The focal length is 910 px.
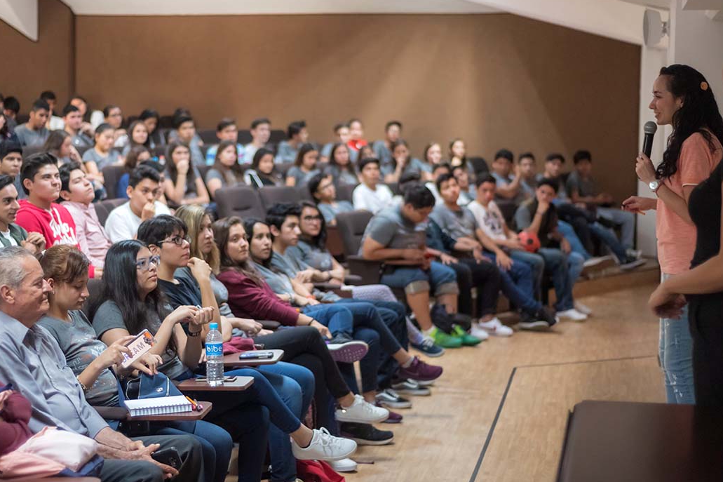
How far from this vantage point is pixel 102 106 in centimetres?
1025

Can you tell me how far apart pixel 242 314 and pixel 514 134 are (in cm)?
685

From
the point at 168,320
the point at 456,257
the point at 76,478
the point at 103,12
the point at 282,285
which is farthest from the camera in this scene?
the point at 103,12

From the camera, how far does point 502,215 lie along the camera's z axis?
273 inches

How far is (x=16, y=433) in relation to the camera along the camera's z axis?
1894 millimetres

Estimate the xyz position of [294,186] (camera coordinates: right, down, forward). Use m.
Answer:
(-0.52, -0.43, 7.06)

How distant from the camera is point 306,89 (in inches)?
404

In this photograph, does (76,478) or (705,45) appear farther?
(705,45)

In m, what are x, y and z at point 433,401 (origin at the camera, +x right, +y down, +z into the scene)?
(0.34, 0.77, 4.36)

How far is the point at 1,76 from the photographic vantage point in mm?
8892

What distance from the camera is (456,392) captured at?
4504mm

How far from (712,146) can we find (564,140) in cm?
774

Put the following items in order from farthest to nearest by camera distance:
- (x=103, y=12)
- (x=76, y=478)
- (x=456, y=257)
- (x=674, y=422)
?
(x=103, y=12) > (x=456, y=257) > (x=76, y=478) > (x=674, y=422)

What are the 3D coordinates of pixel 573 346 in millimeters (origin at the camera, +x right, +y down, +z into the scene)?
(1287, 637, 5514)

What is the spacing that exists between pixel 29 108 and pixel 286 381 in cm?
730

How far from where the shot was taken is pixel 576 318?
627cm

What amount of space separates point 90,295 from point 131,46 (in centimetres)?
793

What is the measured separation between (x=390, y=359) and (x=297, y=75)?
645 cm

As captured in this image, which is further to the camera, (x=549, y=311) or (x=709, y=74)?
(x=549, y=311)

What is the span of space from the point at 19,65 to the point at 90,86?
1119 millimetres

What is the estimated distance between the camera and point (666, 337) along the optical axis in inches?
94.2

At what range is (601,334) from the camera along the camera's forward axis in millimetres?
5816
